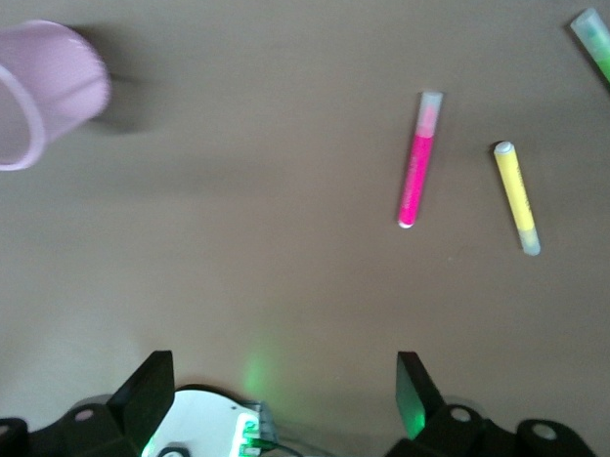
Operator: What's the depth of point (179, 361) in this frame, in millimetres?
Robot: 571
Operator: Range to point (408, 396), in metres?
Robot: 0.132
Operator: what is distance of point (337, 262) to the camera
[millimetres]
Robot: 427
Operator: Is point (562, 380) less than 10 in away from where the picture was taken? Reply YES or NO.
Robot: NO
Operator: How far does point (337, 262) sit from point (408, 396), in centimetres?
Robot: 29.6
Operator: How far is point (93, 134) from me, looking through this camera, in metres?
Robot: 0.364
